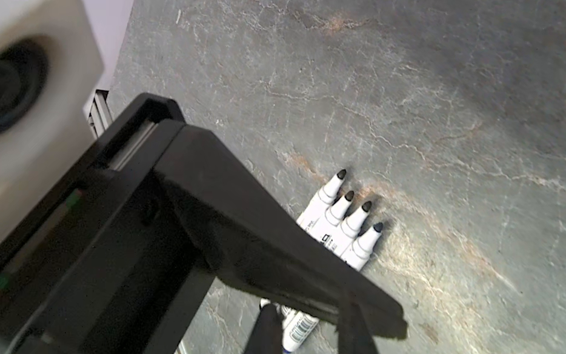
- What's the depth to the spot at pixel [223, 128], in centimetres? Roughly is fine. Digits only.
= 40
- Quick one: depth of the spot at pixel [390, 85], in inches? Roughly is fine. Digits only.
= 10
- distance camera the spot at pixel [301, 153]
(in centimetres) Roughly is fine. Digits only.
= 31
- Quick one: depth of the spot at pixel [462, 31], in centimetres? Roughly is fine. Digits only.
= 21
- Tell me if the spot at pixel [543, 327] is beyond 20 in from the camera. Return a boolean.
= false
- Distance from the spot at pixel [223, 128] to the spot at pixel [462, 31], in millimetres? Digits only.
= 247
